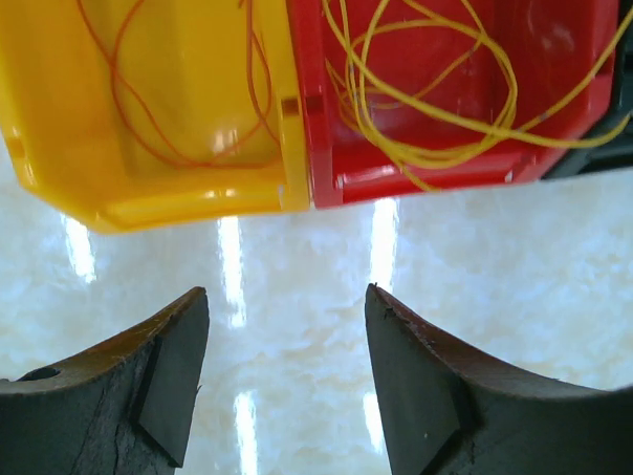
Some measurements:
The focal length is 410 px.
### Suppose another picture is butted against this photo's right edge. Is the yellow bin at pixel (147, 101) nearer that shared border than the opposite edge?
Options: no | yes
no

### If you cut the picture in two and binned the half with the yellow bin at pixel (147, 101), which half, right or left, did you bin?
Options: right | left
left

